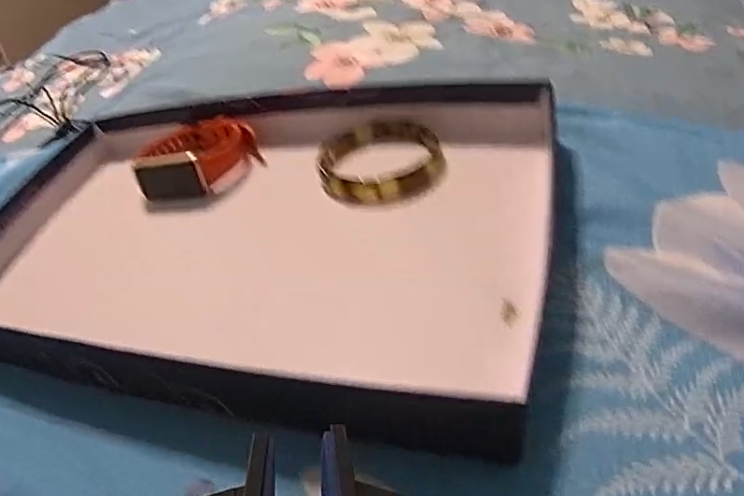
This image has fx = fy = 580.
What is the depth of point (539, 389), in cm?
16.8
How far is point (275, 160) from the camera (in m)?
0.311
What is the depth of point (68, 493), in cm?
18.9
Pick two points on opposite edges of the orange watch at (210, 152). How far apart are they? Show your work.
Physical size ≈ 7.1 cm
Opposite edges: (141, 190), (252, 130)
Apparent size = √((252 − 141)² + (190 − 130)²) = 126 px
